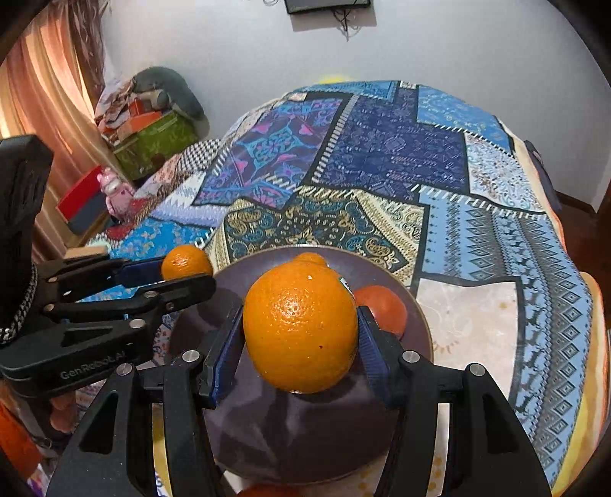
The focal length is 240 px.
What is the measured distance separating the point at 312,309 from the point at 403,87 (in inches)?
21.28

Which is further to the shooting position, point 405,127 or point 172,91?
point 172,91

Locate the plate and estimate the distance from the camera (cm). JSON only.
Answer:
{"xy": [267, 432], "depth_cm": 11.8}

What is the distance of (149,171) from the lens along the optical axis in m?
1.192

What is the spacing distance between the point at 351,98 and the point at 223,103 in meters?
1.196

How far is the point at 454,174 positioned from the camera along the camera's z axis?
0.814 ft

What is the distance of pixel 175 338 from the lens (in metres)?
0.162

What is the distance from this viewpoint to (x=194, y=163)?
756 mm

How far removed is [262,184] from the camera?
0.301 metres

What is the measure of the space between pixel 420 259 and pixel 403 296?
0.157ft

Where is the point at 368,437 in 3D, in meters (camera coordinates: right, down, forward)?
(0.041, 0.109, 0.103)

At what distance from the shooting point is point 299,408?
13.1 centimetres

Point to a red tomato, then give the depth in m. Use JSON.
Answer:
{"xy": [384, 308], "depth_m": 0.135}

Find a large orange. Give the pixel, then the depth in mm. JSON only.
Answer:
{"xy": [301, 327], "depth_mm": 87}

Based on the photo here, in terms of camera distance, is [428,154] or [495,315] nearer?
[495,315]

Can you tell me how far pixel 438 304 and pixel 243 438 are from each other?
0.554 ft

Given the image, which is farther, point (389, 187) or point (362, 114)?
point (362, 114)

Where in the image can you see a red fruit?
(267,490)

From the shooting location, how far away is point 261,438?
11.3 centimetres

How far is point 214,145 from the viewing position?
74.7 centimetres

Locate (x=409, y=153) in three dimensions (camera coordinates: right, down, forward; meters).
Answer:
(0.156, -0.141, 0.285)
